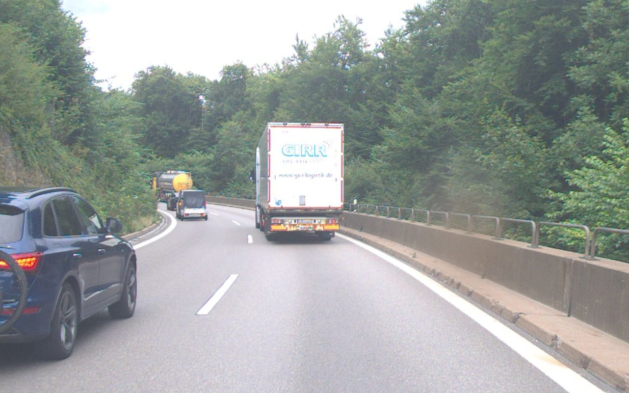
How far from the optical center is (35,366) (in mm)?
7126

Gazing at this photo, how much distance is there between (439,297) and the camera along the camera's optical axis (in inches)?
505

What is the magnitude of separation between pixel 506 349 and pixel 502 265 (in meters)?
5.82

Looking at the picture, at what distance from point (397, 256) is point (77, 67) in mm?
15098

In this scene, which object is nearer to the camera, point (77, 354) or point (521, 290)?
point (77, 354)

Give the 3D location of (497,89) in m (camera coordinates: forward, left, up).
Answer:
(40.80, -9.18, 5.11)

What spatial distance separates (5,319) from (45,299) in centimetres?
84

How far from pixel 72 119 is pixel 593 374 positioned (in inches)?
922

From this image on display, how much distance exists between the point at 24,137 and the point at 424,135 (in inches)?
1641

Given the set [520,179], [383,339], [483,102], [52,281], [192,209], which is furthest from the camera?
[192,209]

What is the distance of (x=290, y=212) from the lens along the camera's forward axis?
26975mm

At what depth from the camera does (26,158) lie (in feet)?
75.2

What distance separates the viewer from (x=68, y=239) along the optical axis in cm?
845

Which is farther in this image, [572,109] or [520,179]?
[572,109]

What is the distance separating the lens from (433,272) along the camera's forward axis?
17.0 meters

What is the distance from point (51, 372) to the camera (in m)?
7.37

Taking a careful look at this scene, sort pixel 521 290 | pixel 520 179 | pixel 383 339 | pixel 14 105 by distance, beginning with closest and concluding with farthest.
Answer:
pixel 383 339
pixel 521 290
pixel 14 105
pixel 520 179

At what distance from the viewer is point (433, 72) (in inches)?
2647

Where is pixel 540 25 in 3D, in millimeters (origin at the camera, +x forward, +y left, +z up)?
(33241, -9253, 6707)

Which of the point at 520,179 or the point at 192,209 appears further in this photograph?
the point at 192,209

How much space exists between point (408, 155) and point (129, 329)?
51362mm

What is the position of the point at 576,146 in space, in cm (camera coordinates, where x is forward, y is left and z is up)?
(3502, -1138, 208)

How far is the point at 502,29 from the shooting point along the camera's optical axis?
1746 inches
